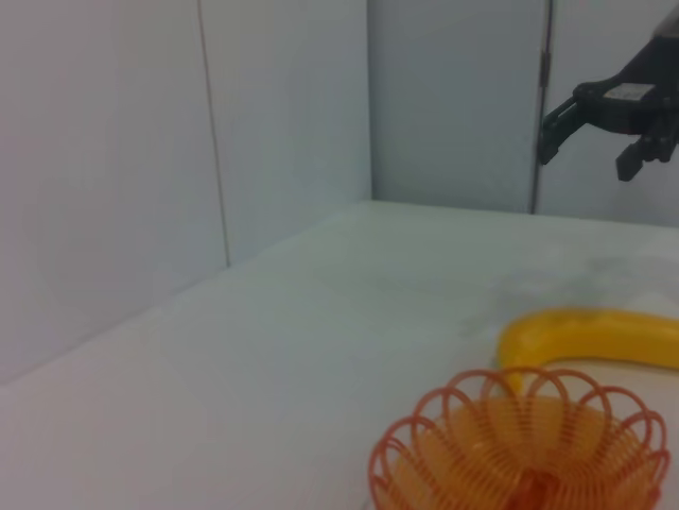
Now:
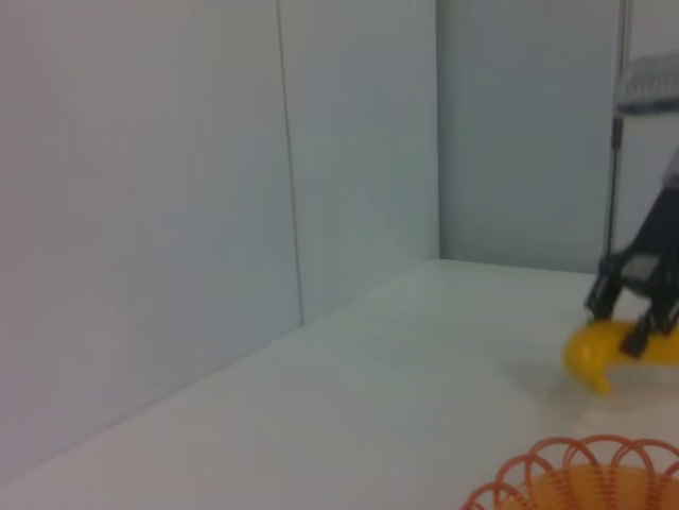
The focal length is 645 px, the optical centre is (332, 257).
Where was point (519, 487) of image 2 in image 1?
[436, 420]
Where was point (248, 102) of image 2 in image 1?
[161, 27]
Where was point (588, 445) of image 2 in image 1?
[505, 377]
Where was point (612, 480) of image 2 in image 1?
[528, 410]
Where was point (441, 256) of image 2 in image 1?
[373, 197]
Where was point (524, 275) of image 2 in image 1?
[453, 215]
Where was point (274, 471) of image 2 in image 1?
[193, 414]
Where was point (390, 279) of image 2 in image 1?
[321, 221]
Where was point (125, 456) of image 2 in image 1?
[35, 405]
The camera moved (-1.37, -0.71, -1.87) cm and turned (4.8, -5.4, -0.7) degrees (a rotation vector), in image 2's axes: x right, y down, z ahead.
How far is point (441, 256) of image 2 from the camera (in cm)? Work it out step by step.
Match in image 1: (373, 197)
Lens distortion: small
Corrected for the turn = (373, 197) rotated by (-4.8, 5.4, 0.7) degrees = (435, 252)
Shift in x = 435 - 441 = -6 px, too small to triangulate
Depth by eye: about 110.8 cm
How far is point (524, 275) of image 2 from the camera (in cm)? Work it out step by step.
Match in image 1: (453, 215)
Lens distortion: small
Corrected for the turn = (453, 215) rotated by (-4.8, 5.4, 0.7) degrees = (517, 271)
Shift in x = 517 - 524 = -7 px, too small to triangulate
Depth by eye: about 94.5 cm
